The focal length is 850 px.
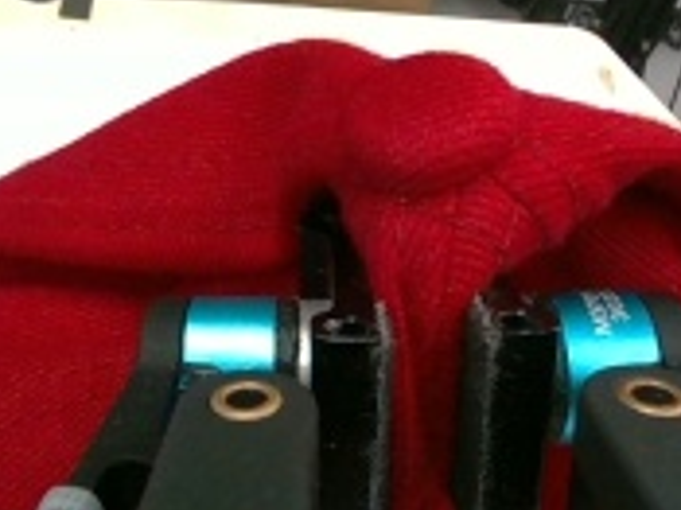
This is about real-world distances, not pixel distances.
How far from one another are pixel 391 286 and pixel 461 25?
2.125 feet

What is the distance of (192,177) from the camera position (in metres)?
0.098

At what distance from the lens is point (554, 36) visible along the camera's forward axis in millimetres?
719

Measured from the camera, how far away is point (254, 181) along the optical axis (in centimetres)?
9.8

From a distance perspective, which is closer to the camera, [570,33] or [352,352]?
[352,352]

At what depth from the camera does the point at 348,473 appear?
8.5 centimetres

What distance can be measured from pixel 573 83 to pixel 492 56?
0.217 feet

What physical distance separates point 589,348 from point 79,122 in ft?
1.403

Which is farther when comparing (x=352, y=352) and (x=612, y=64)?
(x=612, y=64)

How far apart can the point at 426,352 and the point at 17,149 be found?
0.397m

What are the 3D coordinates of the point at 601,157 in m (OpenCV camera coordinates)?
(0.027, -0.010, 0.088)

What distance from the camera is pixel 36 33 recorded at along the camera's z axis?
1.726 ft

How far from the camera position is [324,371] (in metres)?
0.082

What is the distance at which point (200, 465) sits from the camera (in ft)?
0.201

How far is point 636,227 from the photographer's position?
101mm

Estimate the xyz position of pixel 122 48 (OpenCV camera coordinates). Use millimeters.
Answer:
(-140, -132, 533)

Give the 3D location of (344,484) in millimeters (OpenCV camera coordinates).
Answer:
(0, 23, 86)

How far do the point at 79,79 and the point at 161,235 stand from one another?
436 millimetres

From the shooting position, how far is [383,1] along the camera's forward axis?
82.50 inches

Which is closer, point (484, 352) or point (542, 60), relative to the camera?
point (484, 352)
